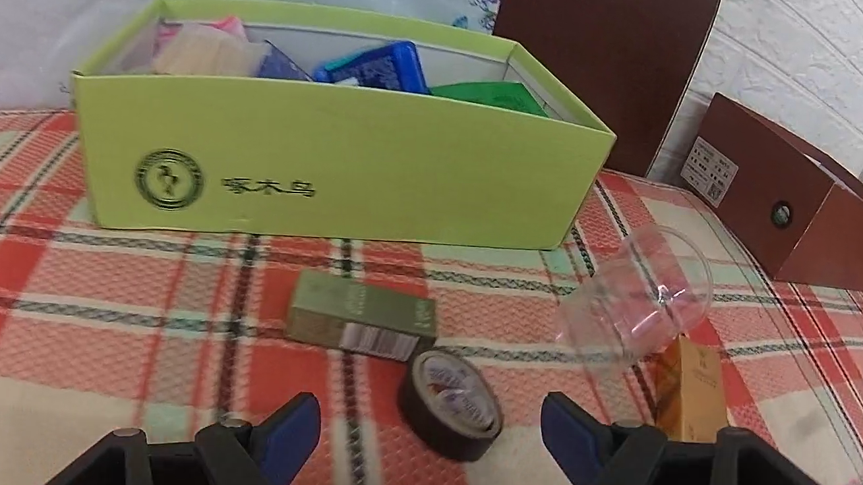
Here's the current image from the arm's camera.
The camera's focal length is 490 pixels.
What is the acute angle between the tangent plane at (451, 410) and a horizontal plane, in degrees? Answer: approximately 2°
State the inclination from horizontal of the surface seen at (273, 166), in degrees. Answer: approximately 88°
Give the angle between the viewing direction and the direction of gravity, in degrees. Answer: approximately 54°
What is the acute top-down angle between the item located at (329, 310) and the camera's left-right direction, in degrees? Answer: approximately 2°
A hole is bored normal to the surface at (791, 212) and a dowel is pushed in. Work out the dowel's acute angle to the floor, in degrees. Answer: approximately 1°
